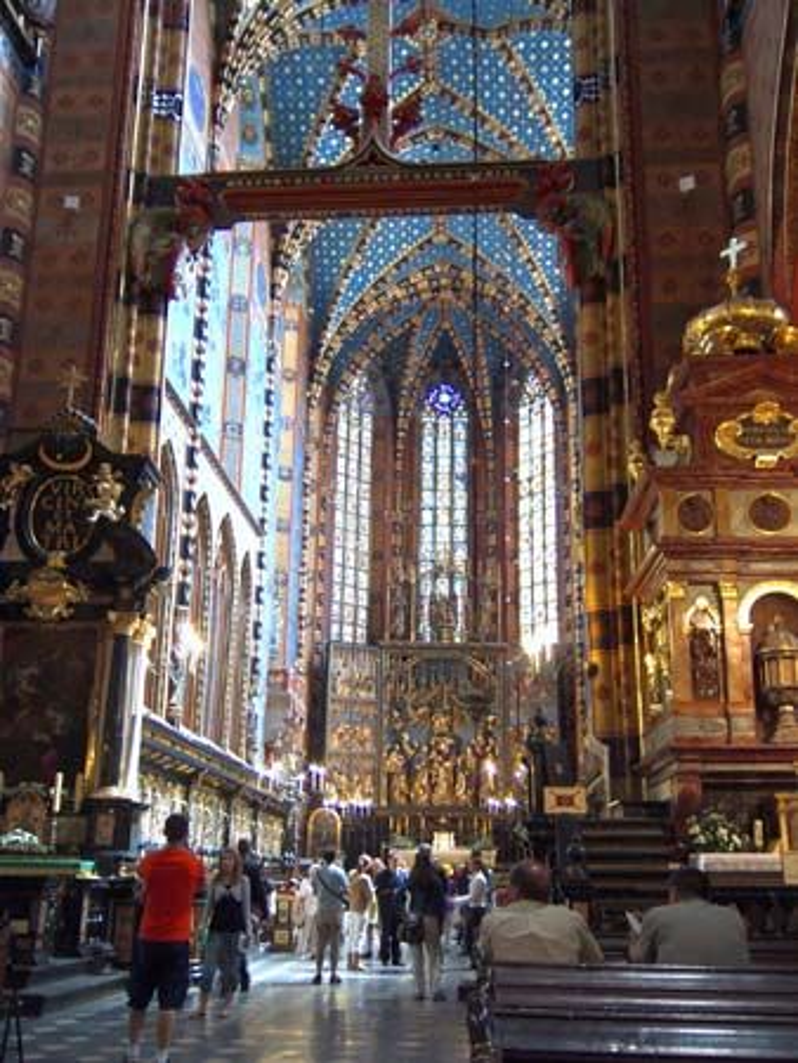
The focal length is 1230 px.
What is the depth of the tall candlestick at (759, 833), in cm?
1117.6
